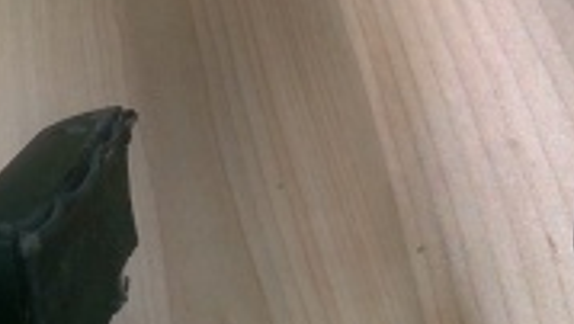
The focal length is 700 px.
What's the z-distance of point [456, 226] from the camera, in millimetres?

168 mm.

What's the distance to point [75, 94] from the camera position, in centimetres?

19.7 cm.

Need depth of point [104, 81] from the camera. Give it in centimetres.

19.7 cm.

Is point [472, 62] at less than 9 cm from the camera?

Nope.

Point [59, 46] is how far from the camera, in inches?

8.0 in.

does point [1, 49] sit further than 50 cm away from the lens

Nope.

